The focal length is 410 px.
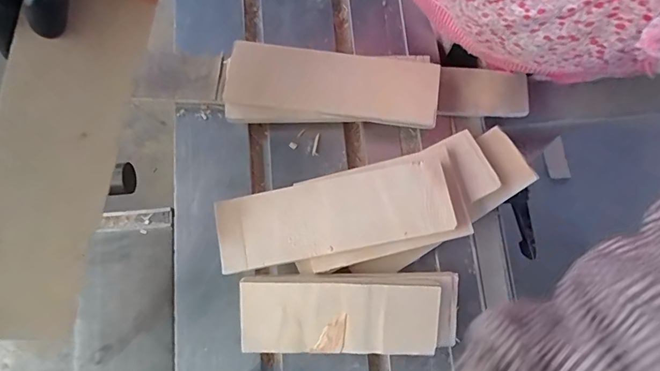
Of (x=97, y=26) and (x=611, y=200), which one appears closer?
(x=97, y=26)

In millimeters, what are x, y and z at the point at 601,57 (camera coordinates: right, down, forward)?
(169, -80, 254)

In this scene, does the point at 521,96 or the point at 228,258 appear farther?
the point at 521,96

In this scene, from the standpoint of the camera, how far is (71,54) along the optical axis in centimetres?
30.3

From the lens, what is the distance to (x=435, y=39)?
48.7 cm

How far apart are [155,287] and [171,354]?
0.230 ft

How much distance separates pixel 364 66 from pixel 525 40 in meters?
0.211

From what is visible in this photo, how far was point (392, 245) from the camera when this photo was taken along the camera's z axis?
38.7cm

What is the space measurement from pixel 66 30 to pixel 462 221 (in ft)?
1.196

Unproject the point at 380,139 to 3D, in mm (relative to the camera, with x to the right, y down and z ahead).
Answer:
(58, -53, 469)

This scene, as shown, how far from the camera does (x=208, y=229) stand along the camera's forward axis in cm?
44.0

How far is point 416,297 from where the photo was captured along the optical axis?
1.250 feet

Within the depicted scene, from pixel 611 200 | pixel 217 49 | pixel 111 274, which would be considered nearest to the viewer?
pixel 111 274

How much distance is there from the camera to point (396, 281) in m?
0.384

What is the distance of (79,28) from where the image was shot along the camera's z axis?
0.304 m

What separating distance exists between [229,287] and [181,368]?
0.089m

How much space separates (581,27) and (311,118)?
0.267 meters

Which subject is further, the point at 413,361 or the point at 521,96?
the point at 521,96

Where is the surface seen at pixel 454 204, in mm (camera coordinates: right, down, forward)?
(119, 18, 390)

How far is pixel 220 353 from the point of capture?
1.351 feet

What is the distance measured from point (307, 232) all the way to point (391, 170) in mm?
101

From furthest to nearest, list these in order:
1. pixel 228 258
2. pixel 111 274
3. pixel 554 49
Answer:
pixel 111 274 → pixel 228 258 → pixel 554 49

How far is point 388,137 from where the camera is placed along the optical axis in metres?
0.469
